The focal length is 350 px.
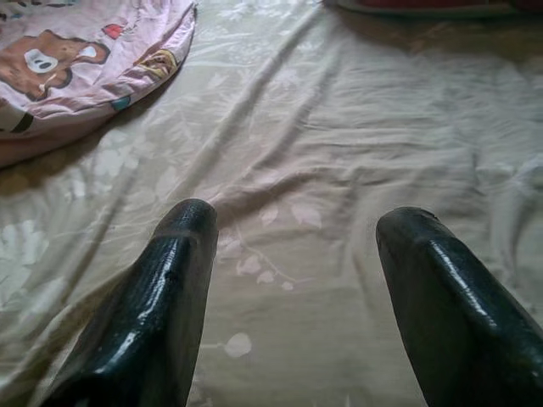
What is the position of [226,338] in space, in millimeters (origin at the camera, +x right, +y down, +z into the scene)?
(-40, 116, 292)

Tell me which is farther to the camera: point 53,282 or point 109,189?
point 109,189

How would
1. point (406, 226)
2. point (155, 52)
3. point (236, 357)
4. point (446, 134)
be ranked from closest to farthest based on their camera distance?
point (406, 226) < point (236, 357) < point (446, 134) < point (155, 52)

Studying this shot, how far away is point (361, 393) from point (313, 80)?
450mm

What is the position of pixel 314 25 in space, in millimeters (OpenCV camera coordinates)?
(82, -357, 673)

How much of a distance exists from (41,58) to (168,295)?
29.19 inches

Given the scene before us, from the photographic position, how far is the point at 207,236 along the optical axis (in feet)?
0.298

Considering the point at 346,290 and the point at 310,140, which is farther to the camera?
the point at 310,140

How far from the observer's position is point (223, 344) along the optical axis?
0.289m

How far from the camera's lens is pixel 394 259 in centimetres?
9.0

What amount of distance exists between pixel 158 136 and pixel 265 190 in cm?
18.8

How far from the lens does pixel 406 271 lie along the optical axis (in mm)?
82

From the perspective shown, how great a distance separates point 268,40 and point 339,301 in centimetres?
52.7

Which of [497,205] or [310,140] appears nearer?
[497,205]

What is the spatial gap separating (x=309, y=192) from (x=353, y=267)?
0.104 meters

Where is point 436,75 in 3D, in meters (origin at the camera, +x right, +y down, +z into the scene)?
(0.260, -0.206, 0.535)

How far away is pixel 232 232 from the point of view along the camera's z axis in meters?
0.363

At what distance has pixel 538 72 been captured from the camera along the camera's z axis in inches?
20.43

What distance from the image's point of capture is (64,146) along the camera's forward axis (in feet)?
1.546

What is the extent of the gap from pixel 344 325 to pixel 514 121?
0.371 m

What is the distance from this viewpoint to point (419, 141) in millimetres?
434

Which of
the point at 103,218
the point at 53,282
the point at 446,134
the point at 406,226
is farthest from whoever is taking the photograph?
the point at 446,134

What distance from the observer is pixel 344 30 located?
0.653 metres
